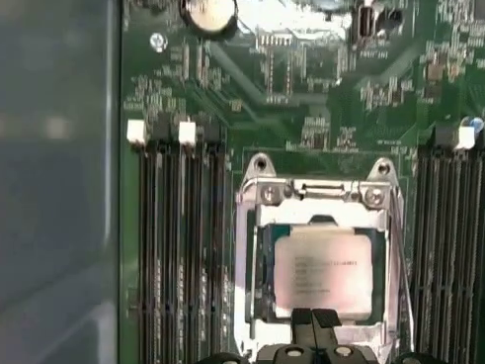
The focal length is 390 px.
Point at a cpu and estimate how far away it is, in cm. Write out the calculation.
Position in the image: (325, 271)
Endpoints: (274, 272), (372, 272)
Span in pixels = 372 − 274 = 98 px
True span ≈ 4.4 cm
Distance = focal length × true span ÷ span in pixels = 390 × 4.4 ÷ 98 = 17.5 cm
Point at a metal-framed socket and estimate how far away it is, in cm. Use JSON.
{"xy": [314, 193], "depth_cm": 17.4}
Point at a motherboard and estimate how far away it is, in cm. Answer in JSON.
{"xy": [300, 80], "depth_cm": 17.7}
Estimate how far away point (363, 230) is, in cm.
17.5
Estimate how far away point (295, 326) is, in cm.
14.0
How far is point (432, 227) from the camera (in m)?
0.181
